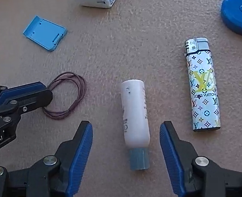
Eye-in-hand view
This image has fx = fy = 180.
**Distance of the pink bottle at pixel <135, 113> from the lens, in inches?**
5.6 inches

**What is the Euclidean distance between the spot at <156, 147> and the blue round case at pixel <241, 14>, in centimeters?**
15.0 centimeters

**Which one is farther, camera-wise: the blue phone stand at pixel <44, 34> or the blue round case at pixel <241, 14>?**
The blue phone stand

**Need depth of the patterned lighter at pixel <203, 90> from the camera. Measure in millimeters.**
136 millimeters

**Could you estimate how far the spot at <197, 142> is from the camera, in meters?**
0.137 meters

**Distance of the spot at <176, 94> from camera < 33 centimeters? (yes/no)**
Yes

